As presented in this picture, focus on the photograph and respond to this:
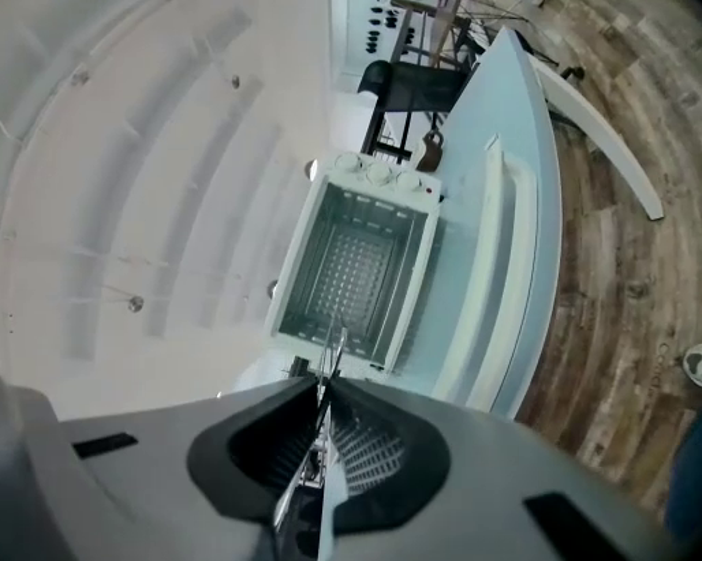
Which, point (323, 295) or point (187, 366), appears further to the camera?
point (187, 366)

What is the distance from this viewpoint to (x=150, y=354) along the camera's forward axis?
90.09 inches

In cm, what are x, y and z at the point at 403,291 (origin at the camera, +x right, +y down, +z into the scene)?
(11.7, 2.4, 45.6)

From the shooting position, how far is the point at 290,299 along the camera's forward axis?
391mm

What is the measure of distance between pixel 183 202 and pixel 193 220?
0.40 m

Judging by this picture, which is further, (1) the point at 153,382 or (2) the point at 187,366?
(2) the point at 187,366

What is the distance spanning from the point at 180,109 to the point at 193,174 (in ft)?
3.56

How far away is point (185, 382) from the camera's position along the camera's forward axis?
7.541 feet

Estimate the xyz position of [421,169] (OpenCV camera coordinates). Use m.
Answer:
(0.207, -0.314, 0.543)

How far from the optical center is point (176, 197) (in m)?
2.48

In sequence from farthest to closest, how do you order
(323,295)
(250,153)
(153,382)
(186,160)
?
(250,153), (186,160), (153,382), (323,295)

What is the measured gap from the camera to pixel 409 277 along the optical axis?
45.7 cm

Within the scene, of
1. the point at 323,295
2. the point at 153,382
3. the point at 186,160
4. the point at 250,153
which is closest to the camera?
the point at 323,295

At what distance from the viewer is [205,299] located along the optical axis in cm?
377.3

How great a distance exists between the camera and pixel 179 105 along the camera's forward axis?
1.73 meters

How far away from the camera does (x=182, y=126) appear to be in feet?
6.49

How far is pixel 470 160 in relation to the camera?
341mm

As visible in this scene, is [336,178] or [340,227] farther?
[340,227]

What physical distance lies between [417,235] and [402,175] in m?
0.14

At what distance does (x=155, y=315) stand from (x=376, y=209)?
13.258 ft

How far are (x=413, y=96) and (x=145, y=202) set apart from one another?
333.1 centimetres

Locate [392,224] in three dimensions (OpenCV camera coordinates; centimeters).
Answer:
(10.8, -14.2, 51.8)

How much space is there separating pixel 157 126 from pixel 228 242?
2.77m
